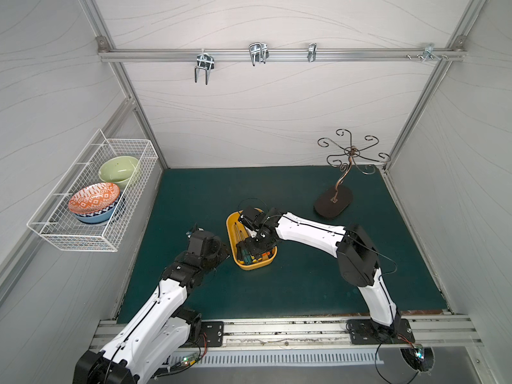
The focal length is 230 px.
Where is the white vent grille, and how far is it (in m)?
(300, 357), 0.715 m
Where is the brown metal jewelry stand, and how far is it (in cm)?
(335, 201), 107.2 cm
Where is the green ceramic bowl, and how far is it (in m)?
(119, 170), 0.749 m
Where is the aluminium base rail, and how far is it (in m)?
(253, 336), 0.758 m
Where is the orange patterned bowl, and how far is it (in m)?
(91, 198), 0.645 m
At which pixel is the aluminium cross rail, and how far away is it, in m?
(105, 55), 0.782 m
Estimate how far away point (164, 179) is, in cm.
121.2
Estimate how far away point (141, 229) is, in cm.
104.8
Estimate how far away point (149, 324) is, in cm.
46.8
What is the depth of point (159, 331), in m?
0.498
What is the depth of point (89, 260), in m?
0.733
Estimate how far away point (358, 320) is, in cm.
77.3
